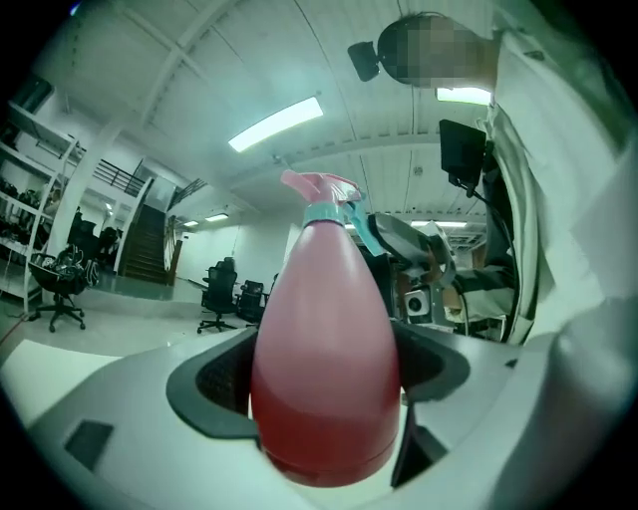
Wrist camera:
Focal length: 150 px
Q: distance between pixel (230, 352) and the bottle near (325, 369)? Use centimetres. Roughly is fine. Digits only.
5
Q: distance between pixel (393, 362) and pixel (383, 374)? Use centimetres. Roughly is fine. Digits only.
1
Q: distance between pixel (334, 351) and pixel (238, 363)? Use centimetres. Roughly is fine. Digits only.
6
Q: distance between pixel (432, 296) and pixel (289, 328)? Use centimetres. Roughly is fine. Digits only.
17
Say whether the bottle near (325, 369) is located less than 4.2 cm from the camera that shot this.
No
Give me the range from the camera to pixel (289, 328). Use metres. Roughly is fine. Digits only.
0.08
